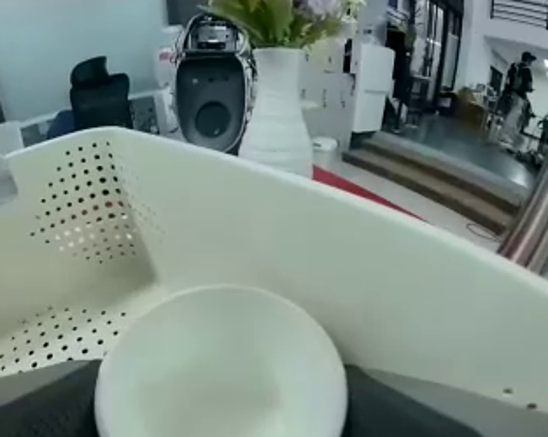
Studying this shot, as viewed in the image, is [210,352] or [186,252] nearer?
[210,352]

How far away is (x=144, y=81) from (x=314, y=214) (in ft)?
8.950

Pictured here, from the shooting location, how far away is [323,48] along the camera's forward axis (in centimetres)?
233.6

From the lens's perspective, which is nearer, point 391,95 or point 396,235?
point 396,235

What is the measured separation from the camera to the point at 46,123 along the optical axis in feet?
5.689

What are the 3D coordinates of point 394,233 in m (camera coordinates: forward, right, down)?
(0.080, 0.037, 0.004)

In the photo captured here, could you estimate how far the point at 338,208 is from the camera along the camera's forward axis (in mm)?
89

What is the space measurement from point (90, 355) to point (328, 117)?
2.954m

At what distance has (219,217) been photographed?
0.131m

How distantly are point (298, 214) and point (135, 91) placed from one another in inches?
106.78

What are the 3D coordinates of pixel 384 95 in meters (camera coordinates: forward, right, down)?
(3.102, 1.379, -1.504)

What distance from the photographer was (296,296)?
12.6 cm

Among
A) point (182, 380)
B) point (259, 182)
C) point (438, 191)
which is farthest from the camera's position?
point (438, 191)

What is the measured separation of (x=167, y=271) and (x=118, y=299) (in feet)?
0.189

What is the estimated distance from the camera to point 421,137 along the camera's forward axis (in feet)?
12.049

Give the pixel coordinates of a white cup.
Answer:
[219, 399]

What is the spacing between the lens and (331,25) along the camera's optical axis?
0.245 metres

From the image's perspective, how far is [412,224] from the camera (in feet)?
0.265
